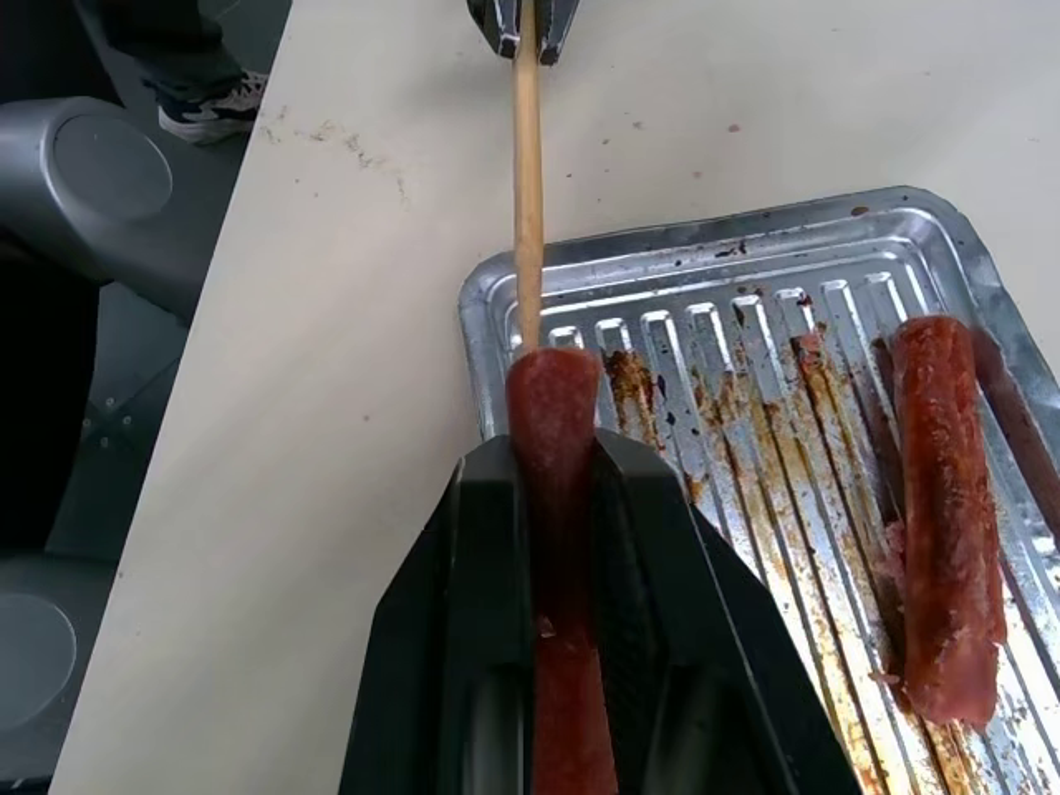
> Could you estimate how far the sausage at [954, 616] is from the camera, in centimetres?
14.2
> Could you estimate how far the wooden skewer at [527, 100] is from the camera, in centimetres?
11.9
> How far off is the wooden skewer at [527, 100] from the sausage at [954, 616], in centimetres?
14.2
